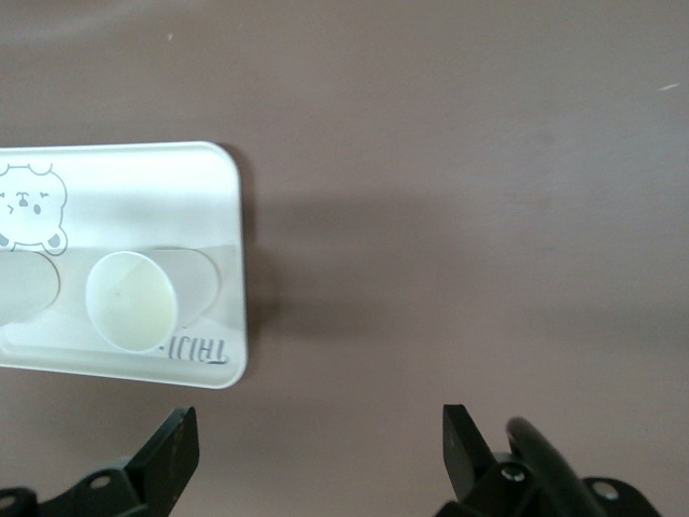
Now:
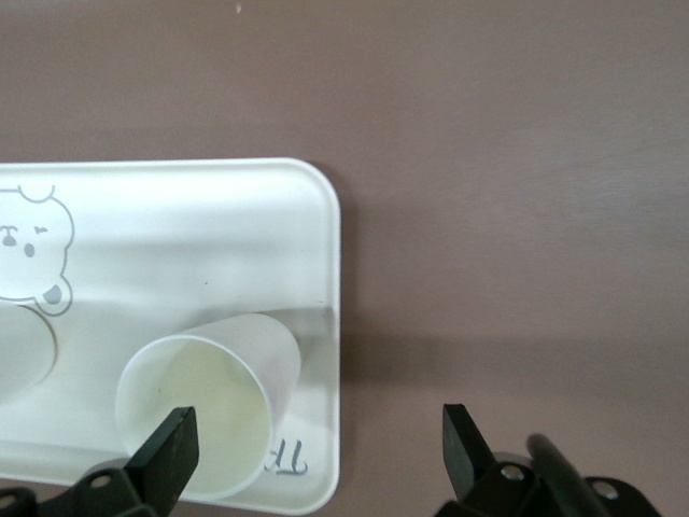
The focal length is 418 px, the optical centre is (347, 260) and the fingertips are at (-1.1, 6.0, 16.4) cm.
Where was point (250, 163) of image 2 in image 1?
[180, 145]
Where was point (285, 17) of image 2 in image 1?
[202, 43]
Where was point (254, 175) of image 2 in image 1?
[184, 153]
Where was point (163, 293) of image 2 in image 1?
[128, 238]
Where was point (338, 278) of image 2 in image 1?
[241, 224]
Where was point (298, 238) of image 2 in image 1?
[214, 197]
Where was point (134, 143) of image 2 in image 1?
[105, 132]
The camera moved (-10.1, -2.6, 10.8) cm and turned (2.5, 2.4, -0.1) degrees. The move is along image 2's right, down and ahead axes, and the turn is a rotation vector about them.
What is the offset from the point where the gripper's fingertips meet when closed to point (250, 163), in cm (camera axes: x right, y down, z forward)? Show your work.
In image 1: (180, 145)
Lens distortion: small
Corrected for the turn = (180, 145) rotated by (-2.5, -2.4, 0.1) degrees = (162, 162)
Shift in x = 162 - 250 = -88 px
Pixels from centre = 162 - 347 = -185 px
Depth = (focal length · move right - pixels from centre · move ahead) / shift = (418 · (-10.1) - (-185) · 10.8) / (-88) = (-4221.8 - (-1998)) / (-88) = -2223.8 / (-88) = 25.3 cm
Right of the camera = (x - centre x) · depth / focal length = (250 - 347) · 25.3 / 418 = -5.9 cm
Down from the camera = (y - centre y) · depth / focal length = (163 - 260) · 25.3 / 418 = -5.9 cm
From the fingertips = (right, down, depth) - fingertips = (-5.9, -5.9, 25.3) - (-1.1, 6.0, 16.4) = (-4.8, -11.9, 8.9) cm
Would the fingertips close on that exact spot? no
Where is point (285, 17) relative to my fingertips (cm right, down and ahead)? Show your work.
In image 1: (202, 43)
Lens distortion: small
Corrected for the turn = (202, 43) rotated by (-2.5, -2.4, 0.1) degrees = (186, 62)
Shift in x = 186 - 285 = -99 px
Pixels from centre = 186 - 347 = -161 px
Depth = (focal length · move right - pixels from centre · move ahead) / shift = (418 · (-10.1) - (-161) · 10.8) / (-99) = (-4221.8 - (-1738.8)) / (-99) = -2483 / (-99) = 25.1 cm
Right of the camera = (x - centre x) · depth / focal length = (285 - 347) · 25.1 / 418 = -3.7 cm
Down from the camera = (y - centre y) · depth / focal length = (17 - 260) · 25.1 / 418 = -14.6 cm
From the fingertips = (right, down, depth) - fingertips = (-3.7, -14.6, 25.1) - (-1.1, 6.0, 16.4) = (-2.6, -20.6, 8.7) cm
Would the fingertips close on that exact spot? no
